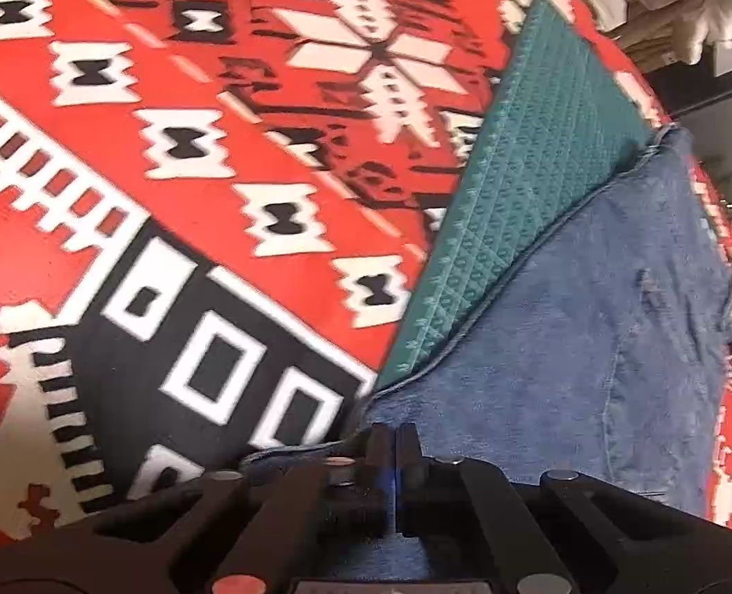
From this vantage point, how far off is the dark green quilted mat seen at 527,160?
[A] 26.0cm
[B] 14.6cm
A

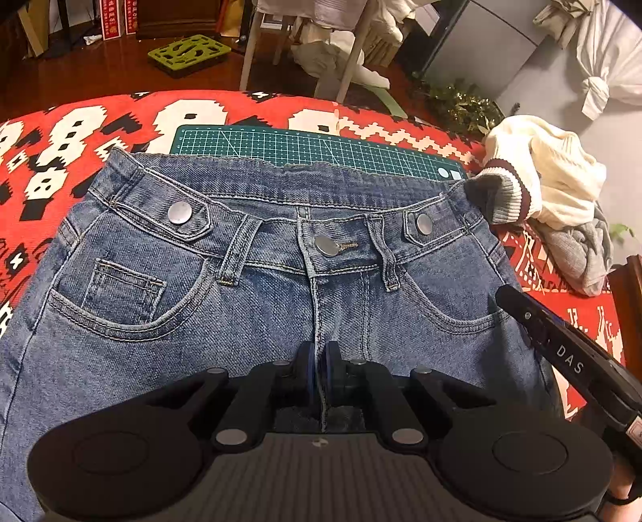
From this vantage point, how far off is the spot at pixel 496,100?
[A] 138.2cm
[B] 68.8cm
A

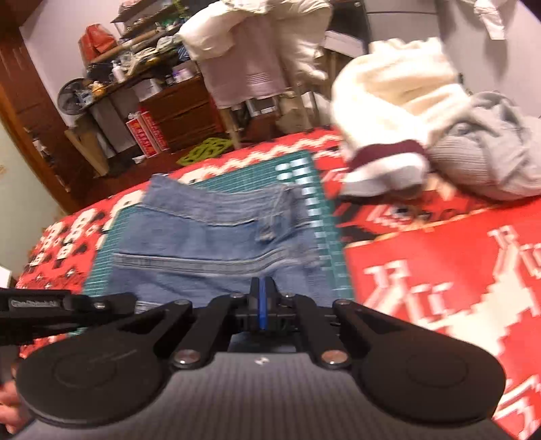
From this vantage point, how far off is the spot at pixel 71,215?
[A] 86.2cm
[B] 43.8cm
B

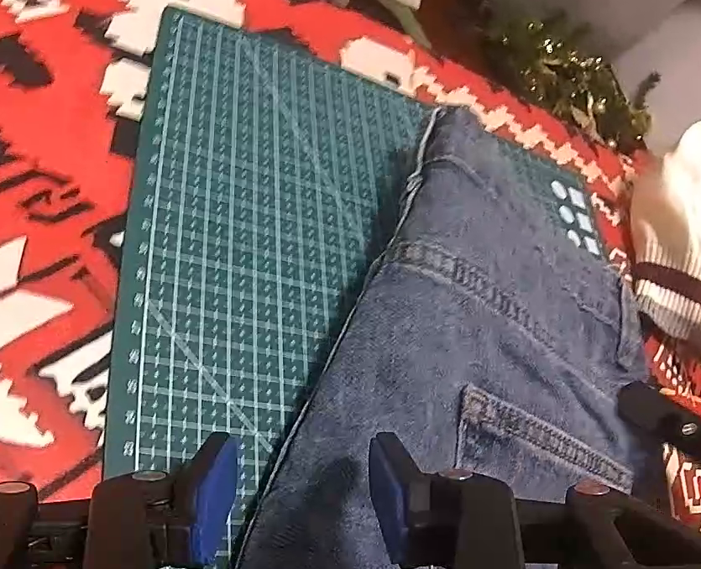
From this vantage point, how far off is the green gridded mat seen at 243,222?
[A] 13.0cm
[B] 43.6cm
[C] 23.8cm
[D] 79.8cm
C

